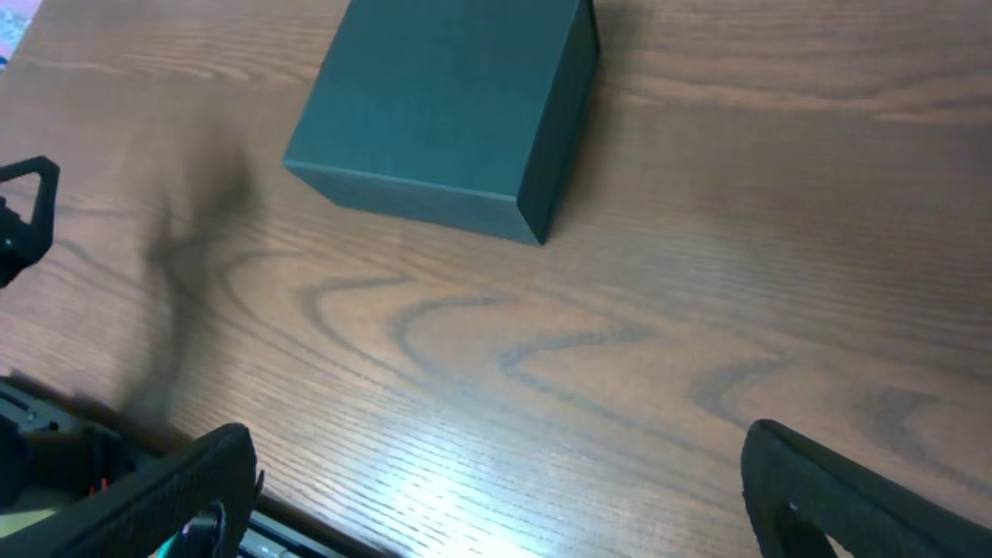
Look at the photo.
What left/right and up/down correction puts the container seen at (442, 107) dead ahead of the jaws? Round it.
4 cm left, 3 cm up

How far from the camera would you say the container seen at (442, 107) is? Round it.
Approximately 35 cm

